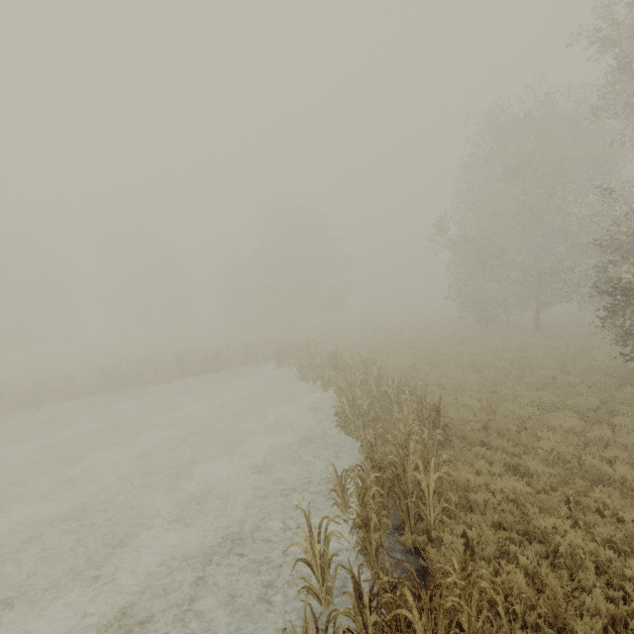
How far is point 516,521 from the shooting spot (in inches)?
264

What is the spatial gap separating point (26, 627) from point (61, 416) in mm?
14655

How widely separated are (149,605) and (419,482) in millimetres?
5881

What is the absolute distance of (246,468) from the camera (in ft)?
35.9

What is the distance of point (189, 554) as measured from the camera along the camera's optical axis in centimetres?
737

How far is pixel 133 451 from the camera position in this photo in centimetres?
1318

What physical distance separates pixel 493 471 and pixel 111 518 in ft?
34.7

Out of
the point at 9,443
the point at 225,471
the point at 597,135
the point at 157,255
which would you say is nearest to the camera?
the point at 225,471

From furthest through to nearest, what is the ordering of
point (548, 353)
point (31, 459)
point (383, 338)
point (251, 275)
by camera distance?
point (251, 275) → point (383, 338) → point (548, 353) → point (31, 459)

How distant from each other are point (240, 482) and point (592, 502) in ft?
29.6

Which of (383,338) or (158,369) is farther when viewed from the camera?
(383,338)

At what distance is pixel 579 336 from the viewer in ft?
76.6

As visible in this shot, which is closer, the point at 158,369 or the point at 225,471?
the point at 225,471

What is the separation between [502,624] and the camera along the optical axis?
4855mm

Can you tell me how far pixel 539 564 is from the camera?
18.7ft

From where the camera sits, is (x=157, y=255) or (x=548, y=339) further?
(x=157, y=255)

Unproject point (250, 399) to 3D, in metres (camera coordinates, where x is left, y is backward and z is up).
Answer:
(3.84, -18.20, -4.75)

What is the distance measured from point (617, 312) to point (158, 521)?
16355mm

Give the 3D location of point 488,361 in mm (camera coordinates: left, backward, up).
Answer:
(-9903, -18266, -2540)

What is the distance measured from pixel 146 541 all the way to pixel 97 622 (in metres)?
2.05
